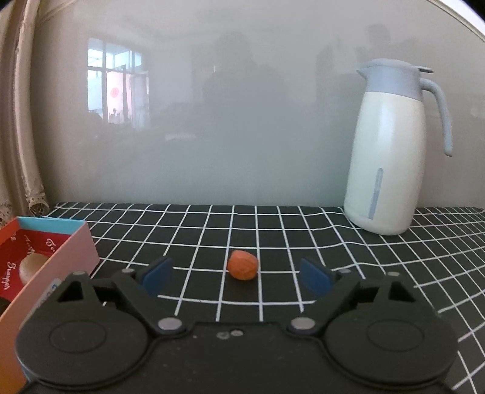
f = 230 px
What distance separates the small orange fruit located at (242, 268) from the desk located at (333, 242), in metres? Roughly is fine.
About 0.14 metres.

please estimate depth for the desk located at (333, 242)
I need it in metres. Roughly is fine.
Around 0.28 metres.

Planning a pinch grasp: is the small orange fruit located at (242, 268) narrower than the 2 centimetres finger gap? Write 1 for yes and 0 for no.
0

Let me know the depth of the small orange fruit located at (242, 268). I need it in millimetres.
Maybe 221 millimetres.

